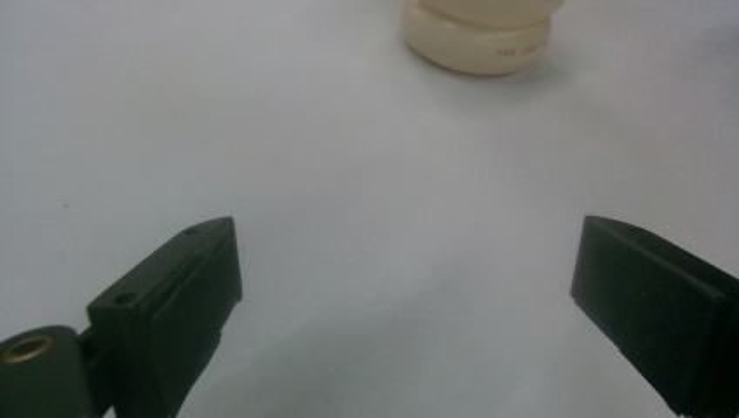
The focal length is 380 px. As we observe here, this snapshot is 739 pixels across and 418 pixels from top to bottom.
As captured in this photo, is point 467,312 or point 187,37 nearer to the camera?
point 467,312

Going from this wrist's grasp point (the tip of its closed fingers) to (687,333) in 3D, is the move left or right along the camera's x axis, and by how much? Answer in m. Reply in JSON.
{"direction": "right", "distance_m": 0.045}

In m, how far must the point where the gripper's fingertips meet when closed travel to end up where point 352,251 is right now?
0.045

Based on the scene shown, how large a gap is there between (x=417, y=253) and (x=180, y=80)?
172 mm

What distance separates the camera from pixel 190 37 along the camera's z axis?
0.252 metres

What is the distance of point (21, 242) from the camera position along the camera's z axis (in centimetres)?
14.5

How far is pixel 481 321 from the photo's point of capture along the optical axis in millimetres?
140

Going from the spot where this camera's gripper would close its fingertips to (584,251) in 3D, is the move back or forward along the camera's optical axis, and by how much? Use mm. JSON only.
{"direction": "back", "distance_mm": 24}

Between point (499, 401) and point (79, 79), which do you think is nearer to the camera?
point (499, 401)

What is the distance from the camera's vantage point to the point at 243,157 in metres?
0.184

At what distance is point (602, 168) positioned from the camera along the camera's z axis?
20.2 centimetres

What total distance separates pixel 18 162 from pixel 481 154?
8.68 inches

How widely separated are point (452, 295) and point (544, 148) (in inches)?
4.38

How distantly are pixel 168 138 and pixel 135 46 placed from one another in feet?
0.328

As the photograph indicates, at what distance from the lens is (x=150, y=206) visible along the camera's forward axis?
161 millimetres

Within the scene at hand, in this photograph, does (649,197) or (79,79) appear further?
(79,79)

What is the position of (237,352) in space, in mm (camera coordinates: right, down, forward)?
(-44, 48, 125)

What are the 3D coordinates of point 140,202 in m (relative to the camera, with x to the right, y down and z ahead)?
(-0.098, -0.003, 0.161)

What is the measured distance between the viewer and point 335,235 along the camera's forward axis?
15.8cm

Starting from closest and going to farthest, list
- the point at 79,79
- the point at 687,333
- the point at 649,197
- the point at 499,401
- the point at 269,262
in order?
the point at 687,333 → the point at 499,401 → the point at 269,262 → the point at 649,197 → the point at 79,79

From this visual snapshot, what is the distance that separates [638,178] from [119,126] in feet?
0.889

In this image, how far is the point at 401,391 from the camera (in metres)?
0.122

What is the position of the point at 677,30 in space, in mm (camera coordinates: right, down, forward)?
(270, -157, 330)

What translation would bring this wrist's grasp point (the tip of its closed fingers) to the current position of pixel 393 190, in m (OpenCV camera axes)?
(0.001, -0.016, 0.065)

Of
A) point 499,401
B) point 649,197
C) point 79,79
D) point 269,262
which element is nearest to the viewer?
point 499,401

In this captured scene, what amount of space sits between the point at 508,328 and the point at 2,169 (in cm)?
22.4

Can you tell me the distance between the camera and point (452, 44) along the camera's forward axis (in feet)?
0.767
